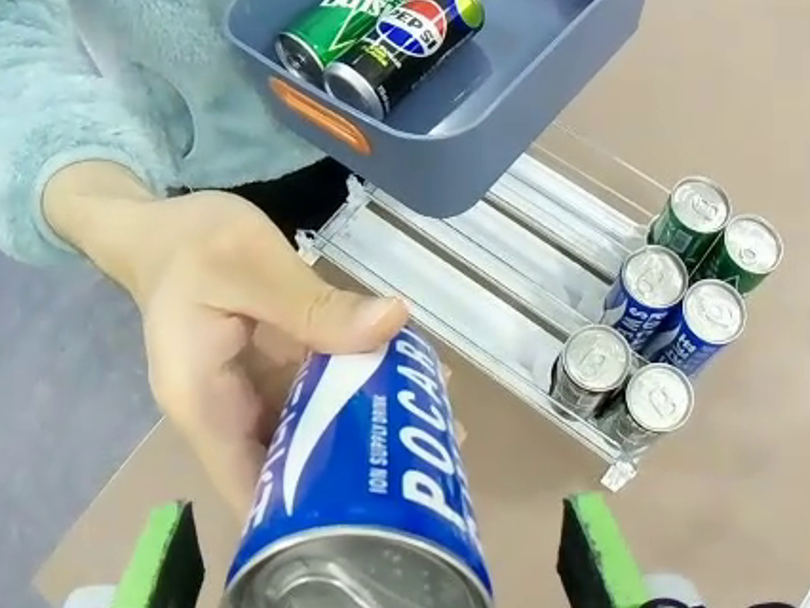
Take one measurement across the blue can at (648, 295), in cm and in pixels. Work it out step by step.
True size ≈ 4.8 cm
Edge pixels: (620, 275), (671, 313)
Size in pixels = √((671 − 620)² + (313 − 275)²) = 64 px
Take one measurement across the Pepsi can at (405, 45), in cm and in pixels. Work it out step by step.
True size ≈ 4.9 cm
Edge pixels: (379, 17), (430, 71)
Size in pixels = √((430 − 379)² + (71 − 17)²) = 74 px
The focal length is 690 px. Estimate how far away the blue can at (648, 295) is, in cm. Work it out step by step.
Depth = focal length × true size ÷ size in pixels = 690 × 4.8 ÷ 64 = 51.8 cm
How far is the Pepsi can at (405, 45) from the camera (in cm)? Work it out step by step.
Depth = focal length × true size ÷ size in pixels = 690 × 4.9 ÷ 74 = 45.7 cm
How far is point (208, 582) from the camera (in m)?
0.575
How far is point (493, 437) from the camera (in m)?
0.599
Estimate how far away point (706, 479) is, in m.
0.561
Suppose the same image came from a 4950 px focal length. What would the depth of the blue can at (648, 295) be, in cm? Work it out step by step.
Depth = focal length × true size ÷ size in pixels = 4950 × 4.8 ÷ 64 = 371.2 cm
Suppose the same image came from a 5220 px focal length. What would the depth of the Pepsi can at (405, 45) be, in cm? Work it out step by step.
Depth = focal length × true size ÷ size in pixels = 5220 × 4.9 ÷ 74 = 345.6 cm
